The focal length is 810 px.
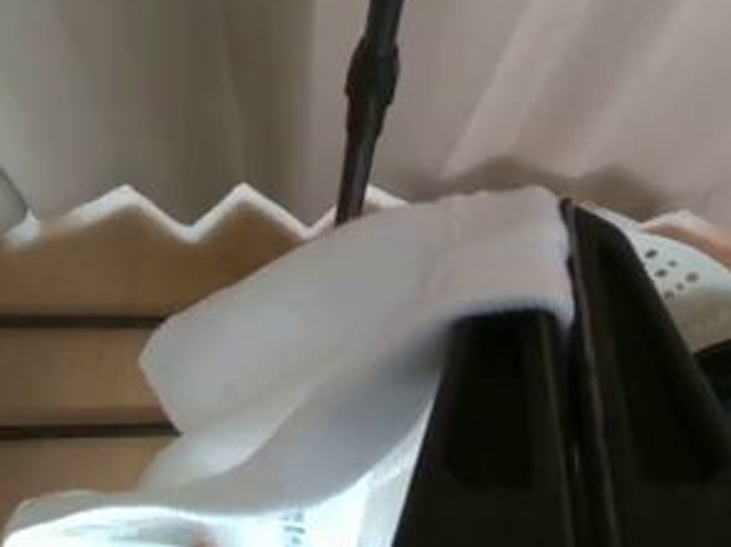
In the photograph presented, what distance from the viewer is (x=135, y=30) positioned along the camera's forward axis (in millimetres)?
953

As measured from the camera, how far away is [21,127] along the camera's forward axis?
1.146 metres

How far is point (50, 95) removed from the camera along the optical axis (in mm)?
1075

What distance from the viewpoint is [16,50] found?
3.226 feet

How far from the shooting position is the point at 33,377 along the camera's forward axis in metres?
1.345

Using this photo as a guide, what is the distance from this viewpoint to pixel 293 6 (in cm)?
90.5

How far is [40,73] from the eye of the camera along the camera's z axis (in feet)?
3.369

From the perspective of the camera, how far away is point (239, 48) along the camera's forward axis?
3.206 ft

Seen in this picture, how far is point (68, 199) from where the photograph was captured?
1361 mm
